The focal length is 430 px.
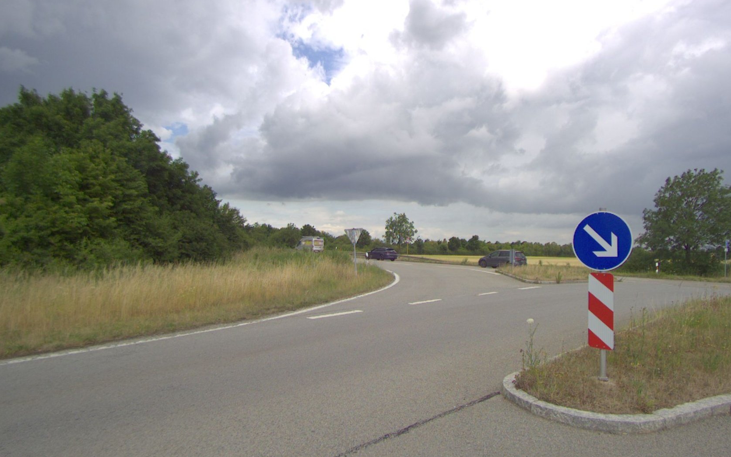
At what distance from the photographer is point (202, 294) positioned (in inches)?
477

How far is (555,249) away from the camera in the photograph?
4.98 meters

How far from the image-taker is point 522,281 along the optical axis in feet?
56.2

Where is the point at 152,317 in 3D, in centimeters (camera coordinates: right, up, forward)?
(-453, -183, 914)

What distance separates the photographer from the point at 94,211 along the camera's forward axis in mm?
19447

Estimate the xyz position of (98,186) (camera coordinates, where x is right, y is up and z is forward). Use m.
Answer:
(-12.57, 1.89, 20.38)

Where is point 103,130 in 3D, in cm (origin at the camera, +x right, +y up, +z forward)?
(-1401, 499, 2323)

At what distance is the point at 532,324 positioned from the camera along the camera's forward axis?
799cm

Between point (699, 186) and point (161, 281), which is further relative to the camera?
point (699, 186)

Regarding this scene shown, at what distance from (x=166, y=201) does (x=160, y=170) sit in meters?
2.41

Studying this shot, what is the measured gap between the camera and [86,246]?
16995mm

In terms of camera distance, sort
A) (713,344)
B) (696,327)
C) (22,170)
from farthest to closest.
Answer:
(22,170) → (696,327) → (713,344)

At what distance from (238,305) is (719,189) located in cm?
3966

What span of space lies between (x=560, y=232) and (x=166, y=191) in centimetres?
2716

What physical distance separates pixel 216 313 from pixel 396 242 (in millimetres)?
54419

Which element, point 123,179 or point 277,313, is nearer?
point 277,313

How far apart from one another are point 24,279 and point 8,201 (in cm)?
582

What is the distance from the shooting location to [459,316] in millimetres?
8912

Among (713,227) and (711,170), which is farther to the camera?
(711,170)

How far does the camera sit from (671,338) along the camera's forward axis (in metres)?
5.98

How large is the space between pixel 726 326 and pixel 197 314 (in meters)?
9.77

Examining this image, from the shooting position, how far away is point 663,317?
24.7 ft

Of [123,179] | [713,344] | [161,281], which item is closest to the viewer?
[713,344]
